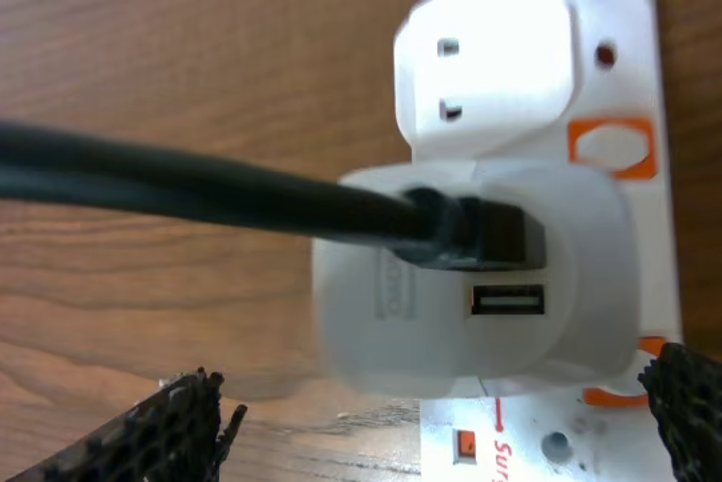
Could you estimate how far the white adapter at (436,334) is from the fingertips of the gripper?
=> 0.021m.
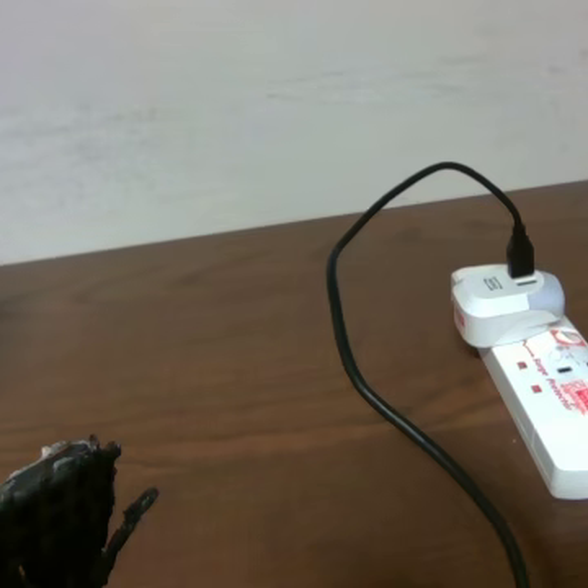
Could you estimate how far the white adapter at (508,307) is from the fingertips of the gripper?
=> 0.261m.
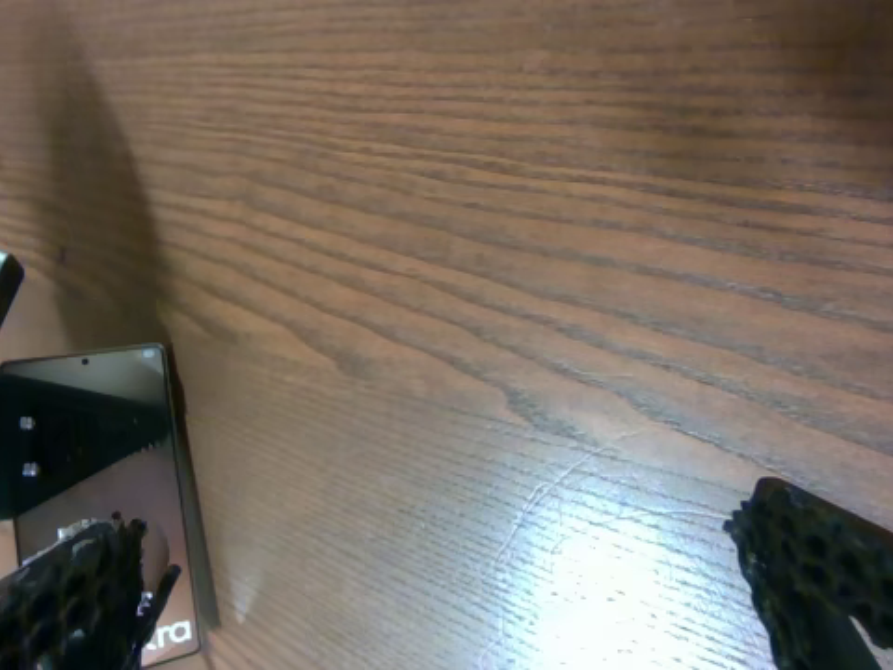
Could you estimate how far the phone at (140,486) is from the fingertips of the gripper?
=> 0.266m.
